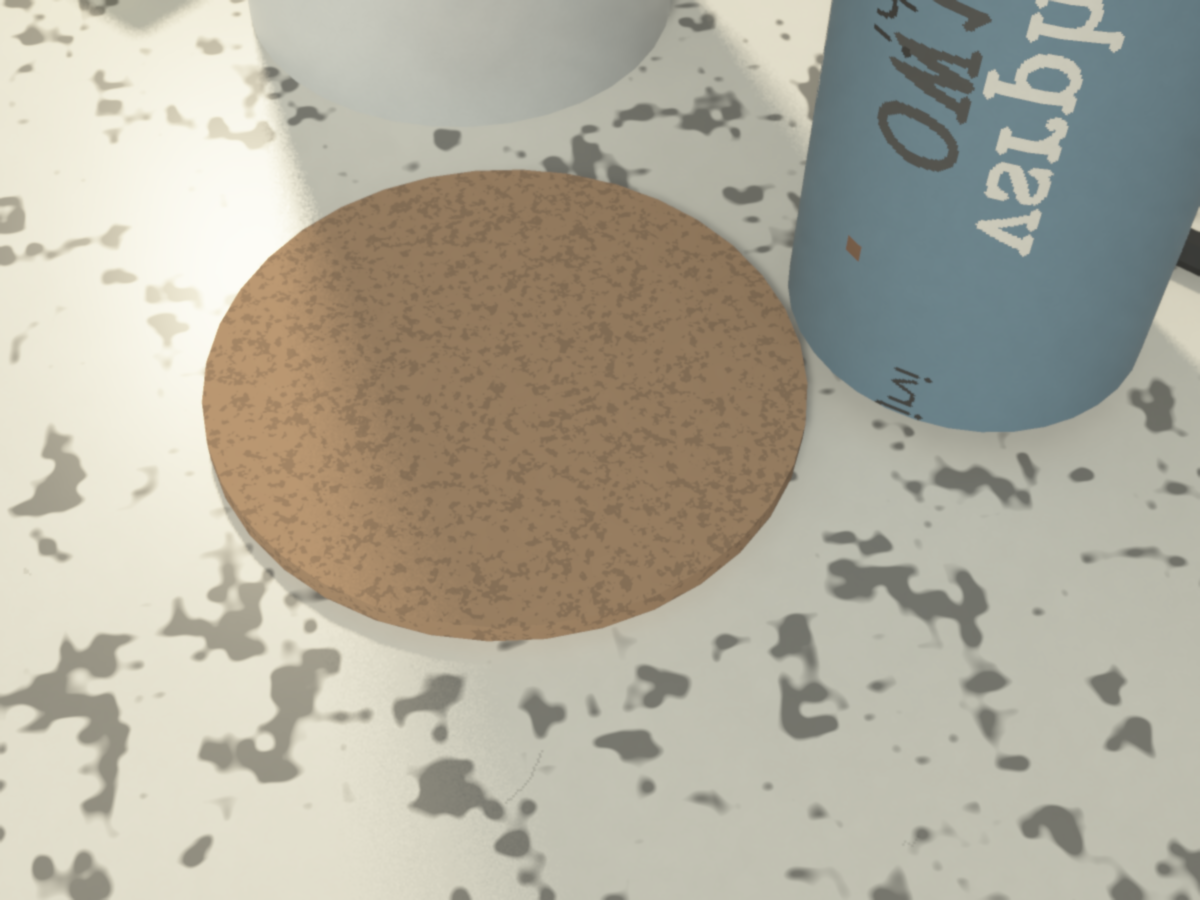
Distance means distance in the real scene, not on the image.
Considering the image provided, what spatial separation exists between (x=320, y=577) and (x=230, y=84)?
0.123 meters

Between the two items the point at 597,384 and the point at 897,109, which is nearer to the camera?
the point at 897,109

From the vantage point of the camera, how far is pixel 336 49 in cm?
32.1

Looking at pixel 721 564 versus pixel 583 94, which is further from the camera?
pixel 583 94

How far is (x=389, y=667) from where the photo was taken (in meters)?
0.253

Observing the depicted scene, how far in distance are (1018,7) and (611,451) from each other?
0.096 meters

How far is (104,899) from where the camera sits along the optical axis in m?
0.229

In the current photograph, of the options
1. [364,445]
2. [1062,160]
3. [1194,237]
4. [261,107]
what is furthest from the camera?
[261,107]

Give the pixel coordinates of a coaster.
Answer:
(504,404)

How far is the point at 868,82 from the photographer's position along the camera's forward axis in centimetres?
24.1

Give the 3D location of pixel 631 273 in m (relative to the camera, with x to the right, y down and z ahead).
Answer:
(0.006, -0.031, 0.300)

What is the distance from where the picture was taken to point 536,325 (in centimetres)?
29.1

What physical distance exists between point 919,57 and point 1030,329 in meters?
0.050

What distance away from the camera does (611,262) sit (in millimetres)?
301

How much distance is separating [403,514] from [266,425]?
2.9cm

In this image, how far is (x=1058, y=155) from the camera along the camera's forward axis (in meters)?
0.231

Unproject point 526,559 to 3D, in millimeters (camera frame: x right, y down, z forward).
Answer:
(-11, 17, 261)

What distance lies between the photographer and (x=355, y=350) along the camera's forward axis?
28.7 cm
